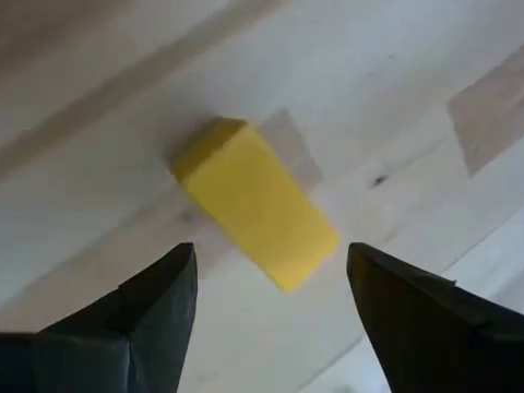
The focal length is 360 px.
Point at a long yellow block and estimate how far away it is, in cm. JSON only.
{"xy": [234, 178], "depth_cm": 11.6}
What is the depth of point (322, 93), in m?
0.149
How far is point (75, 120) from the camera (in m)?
0.122
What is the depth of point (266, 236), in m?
0.125
